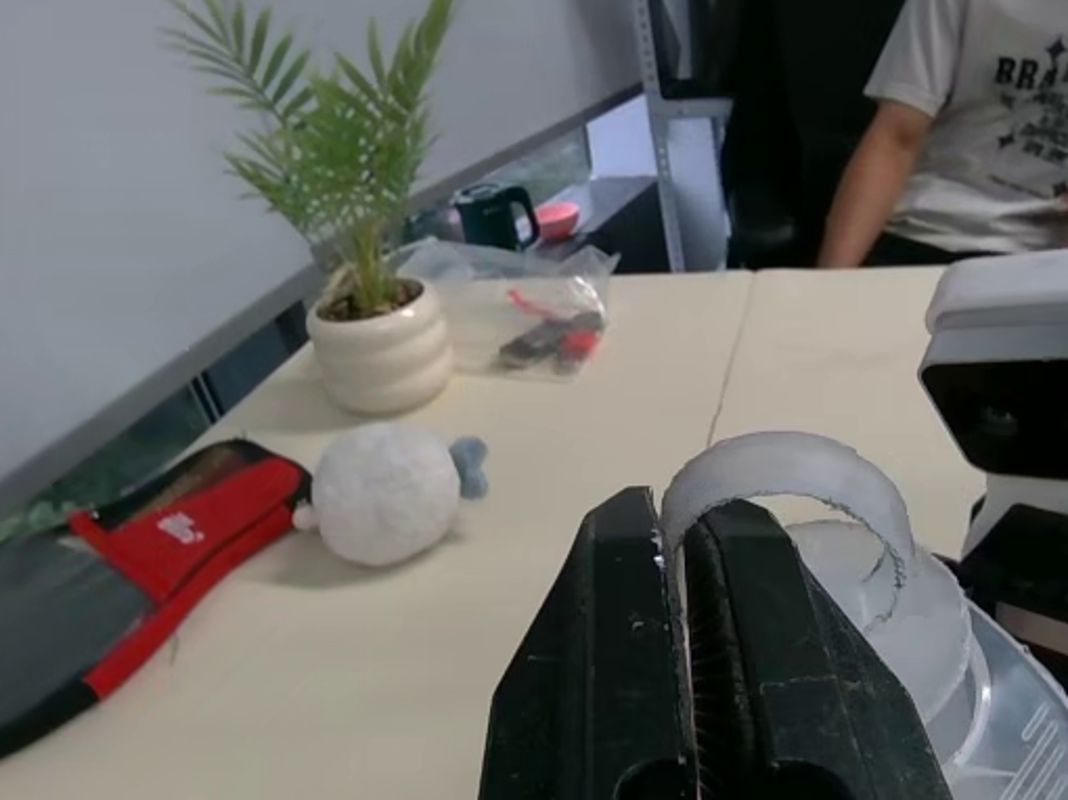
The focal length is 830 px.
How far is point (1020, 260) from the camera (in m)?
0.161
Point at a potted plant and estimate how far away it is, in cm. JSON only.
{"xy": [367, 279], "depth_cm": 57.3}
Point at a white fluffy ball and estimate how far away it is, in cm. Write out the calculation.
Position in the image: (384, 497)
Opposite edges: (313, 494), (459, 494)
Size in the image = 459 - 313 = 146 px
Real size ≈ 7.5 cm
Depth = focal length × real size / size in the image = 830 × 7.5 / 146 = 42.6 cm
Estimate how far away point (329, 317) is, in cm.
58.0
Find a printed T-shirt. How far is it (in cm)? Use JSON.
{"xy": [1052, 95], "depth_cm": 99.1}
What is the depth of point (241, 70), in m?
0.500
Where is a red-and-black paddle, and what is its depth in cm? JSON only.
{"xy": [86, 616], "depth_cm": 42.3}
